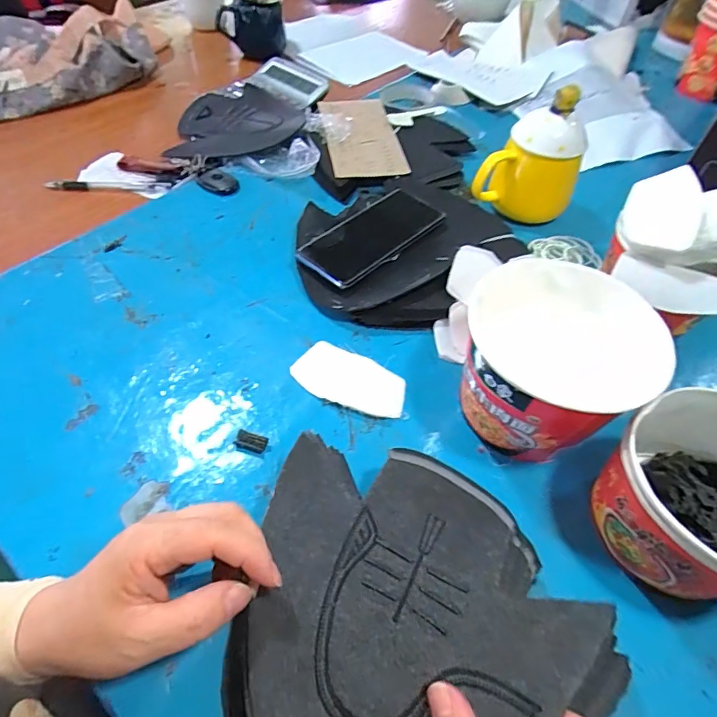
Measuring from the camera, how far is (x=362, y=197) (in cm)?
52.9

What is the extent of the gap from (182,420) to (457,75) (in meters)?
0.733

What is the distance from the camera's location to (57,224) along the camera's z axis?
1.774ft

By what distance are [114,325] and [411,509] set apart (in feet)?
1.066

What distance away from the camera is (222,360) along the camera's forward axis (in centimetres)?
42.7

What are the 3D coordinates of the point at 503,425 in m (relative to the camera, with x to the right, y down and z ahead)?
(0.105, 0.049, 0.349)

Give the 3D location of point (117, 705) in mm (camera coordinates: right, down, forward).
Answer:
(-138, 198, 274)

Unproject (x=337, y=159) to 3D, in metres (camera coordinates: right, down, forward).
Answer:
(-0.027, -0.248, 0.578)

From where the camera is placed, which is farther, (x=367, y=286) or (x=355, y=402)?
(x=367, y=286)

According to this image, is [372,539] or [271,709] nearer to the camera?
[271,709]

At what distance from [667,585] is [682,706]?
0.211ft

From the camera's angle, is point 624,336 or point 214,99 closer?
point 624,336

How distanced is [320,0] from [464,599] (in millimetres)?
1177

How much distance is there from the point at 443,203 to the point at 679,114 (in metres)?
0.504

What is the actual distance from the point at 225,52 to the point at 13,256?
55.4 centimetres

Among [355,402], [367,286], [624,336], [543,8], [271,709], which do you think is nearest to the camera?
[271,709]

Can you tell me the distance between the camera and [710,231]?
14.91 inches

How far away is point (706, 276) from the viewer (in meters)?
0.394

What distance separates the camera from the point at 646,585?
321 mm

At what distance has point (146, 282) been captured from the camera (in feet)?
1.572

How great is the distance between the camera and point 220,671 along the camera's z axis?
28.4 centimetres

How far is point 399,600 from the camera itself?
27.6cm

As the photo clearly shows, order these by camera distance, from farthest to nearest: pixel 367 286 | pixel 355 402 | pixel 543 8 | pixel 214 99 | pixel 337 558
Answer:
pixel 543 8, pixel 214 99, pixel 367 286, pixel 355 402, pixel 337 558
